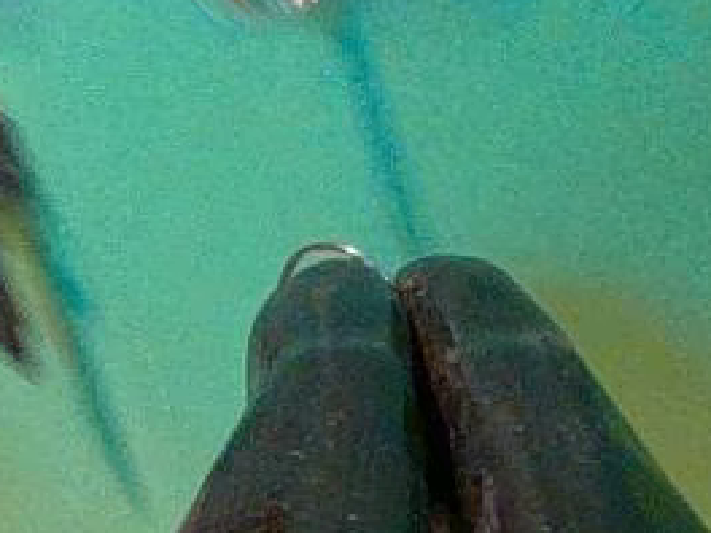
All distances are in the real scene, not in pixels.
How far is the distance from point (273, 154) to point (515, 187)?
3.7cm

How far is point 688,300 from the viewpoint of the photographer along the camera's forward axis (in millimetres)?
109

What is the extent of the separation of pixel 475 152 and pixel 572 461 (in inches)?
2.15

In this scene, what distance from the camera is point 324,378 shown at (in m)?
0.077

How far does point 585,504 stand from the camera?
0.066m

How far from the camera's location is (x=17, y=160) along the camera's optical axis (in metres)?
0.189

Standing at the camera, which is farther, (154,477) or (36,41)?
(154,477)

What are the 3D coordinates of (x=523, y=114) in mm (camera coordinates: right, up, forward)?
(17, 16, 112)

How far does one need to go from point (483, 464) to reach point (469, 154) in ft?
0.179

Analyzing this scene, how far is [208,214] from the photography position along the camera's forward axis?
156 millimetres

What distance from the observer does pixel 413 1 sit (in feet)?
0.377

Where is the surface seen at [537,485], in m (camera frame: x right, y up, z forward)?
(0.011, -0.014, 0.068)

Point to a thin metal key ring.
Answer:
(321, 259)

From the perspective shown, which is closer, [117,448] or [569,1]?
[569,1]

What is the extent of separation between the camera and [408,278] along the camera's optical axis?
0.100m

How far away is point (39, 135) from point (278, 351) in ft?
0.364

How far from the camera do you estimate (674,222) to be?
10.6 centimetres

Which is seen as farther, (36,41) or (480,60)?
(36,41)
